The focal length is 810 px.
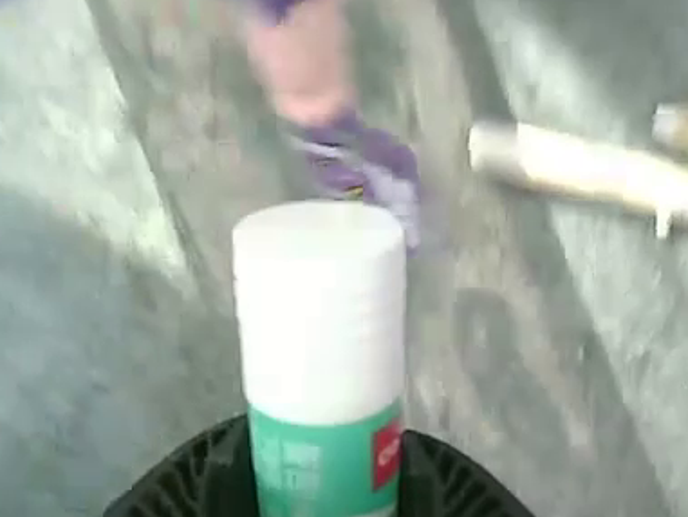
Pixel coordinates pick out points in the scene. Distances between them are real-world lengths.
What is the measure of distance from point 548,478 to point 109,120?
0.196 m

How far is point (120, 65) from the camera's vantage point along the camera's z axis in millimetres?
295

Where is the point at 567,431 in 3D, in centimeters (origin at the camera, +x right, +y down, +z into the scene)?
(7.6, 5.8, 27.0)

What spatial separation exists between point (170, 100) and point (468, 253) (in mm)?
117

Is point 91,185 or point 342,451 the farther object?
point 91,185

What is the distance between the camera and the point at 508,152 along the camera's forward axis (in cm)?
27.7

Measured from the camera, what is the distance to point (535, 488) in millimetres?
270

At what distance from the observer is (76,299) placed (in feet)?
0.962

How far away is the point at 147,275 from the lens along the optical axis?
29.1cm

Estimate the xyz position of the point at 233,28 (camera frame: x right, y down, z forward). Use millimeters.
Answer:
(-38, -79, 291)

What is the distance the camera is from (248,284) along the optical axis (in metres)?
0.108

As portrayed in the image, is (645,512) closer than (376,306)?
No

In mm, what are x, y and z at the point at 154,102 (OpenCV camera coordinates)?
(-66, -54, 293)

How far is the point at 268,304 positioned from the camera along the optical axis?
10.6 centimetres

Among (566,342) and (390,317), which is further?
(566,342)

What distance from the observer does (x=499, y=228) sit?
27.7 cm

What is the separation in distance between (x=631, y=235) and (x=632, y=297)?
2.1cm

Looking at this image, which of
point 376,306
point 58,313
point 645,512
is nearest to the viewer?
point 376,306

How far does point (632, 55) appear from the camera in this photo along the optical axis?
0.275 m

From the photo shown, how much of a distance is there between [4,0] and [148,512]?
24.9 cm

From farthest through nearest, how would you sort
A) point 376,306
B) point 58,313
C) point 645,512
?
point 58,313 > point 645,512 > point 376,306

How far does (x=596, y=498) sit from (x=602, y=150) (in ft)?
0.384
